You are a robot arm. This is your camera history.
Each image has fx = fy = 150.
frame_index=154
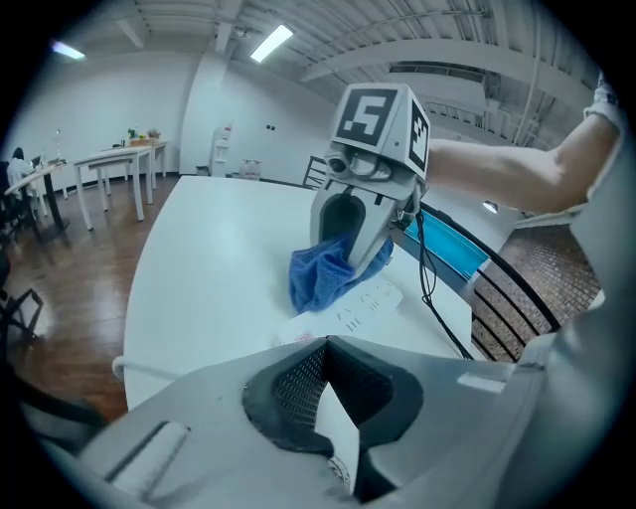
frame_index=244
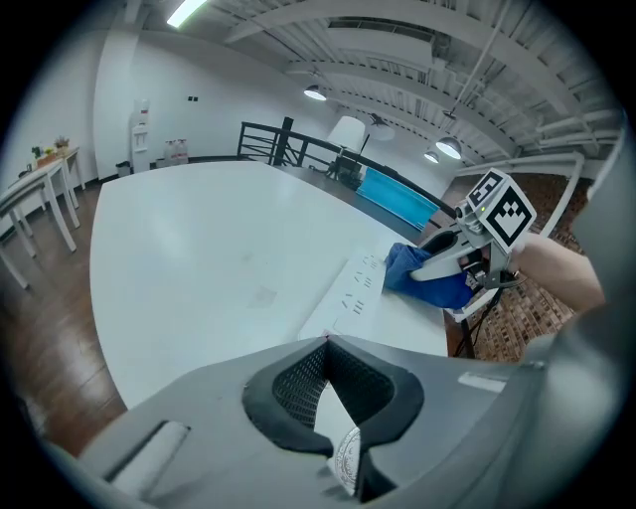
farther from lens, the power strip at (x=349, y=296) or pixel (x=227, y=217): Pixel (x=227, y=217)
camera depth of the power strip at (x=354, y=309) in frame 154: 6 inches
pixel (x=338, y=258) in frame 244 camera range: 9 inches
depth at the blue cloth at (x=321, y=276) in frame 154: 5 inches
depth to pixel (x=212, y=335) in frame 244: 4 inches
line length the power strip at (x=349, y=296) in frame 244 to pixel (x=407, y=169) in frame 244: 219 inches
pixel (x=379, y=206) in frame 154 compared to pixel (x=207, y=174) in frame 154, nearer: Pixel (x=379, y=206) in frame 154
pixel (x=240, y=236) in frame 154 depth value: 9 inches
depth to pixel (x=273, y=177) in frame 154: 135 inches
